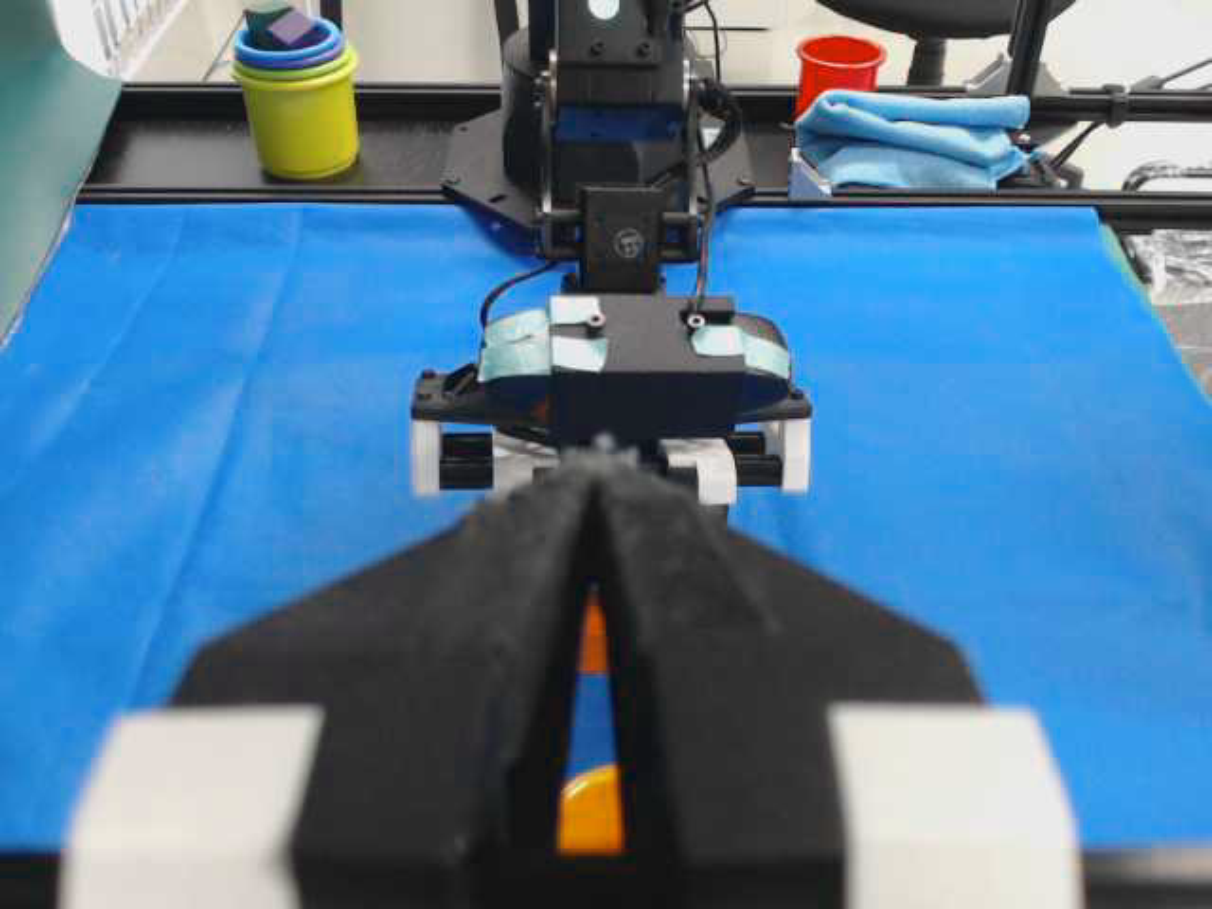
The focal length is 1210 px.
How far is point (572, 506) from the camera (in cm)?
10.2
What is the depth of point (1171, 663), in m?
0.49
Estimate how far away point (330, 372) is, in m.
0.64
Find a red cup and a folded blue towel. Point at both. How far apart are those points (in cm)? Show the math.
Red cup: pixel (841, 71), depth ~ 88.6 cm
Folded blue towel: pixel (913, 135), depth ~ 82.6 cm
Difference in the image plane ~ 7.3 cm
Depth difference = 88.6 - 82.6 = 6.0 cm
Distance = sqrt(difference in the image plane**2 + depth difference**2) = sqrt(7.3**2 + 6.0**2) = 9.4 cm
